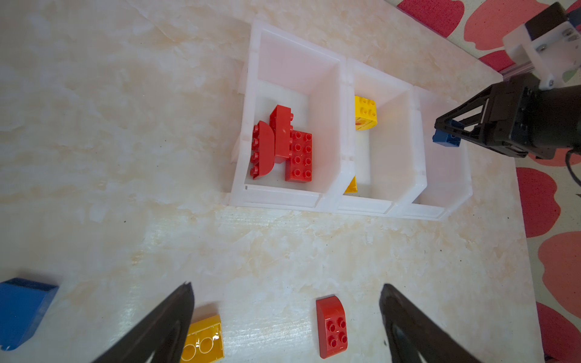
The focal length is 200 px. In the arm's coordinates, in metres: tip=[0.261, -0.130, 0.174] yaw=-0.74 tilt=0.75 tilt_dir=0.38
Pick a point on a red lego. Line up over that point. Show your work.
Red lego: pixel (331, 319)
Going straight down, the gripper lands at: (233, 250)
Error right in the image ≈ 0.124 m
Error up in the image ≈ -0.084 m
Image right, in the arm's axes = (cos(yaw), sin(yaw)) = (cos(-0.74), sin(-0.74)) = (0.738, -0.674)
Image up, in the arm's axes = (-sin(yaw), cos(yaw)) = (0.674, 0.738)
Move = error right · image right + error up · image up = 0.124 · (0.738, -0.674) + (-0.084) · (0.674, 0.738) = (0.035, -0.146) m
Target = tip + move = (0.261, -0.130) + (0.035, -0.146) = (0.296, -0.276) m
Distance to move = √(0.035² + (-0.146)²) = 0.150 m
Lined up before moving (within 0.02 m)? 0.150 ≥ 0.02, so no
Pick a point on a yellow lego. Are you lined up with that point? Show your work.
Yellow lego: pixel (366, 109)
Going straight down, the gripper lands at: (233, 250)
Error right in the image ≈ 0.182 m
Error up in the image ≈ 0.185 m
Image right, in the arm's axes = (cos(yaw), sin(yaw)) = (cos(-0.74), sin(-0.74)) = (0.738, -0.674)
Image up, in the arm's axes = (-sin(yaw), cos(yaw)) = (0.674, 0.738)
Move = error right · image right + error up · image up = 0.182 · (0.738, -0.674) + 0.185 · (0.674, 0.738) = (0.259, 0.014) m
Target = tip + move = (0.261, -0.130) + (0.259, 0.014) = (0.520, -0.116) m
Distance to move = √(0.259² + 0.014²) = 0.259 m
Lined up (within 0.02 m)? 0.259 ≥ 0.02, so no
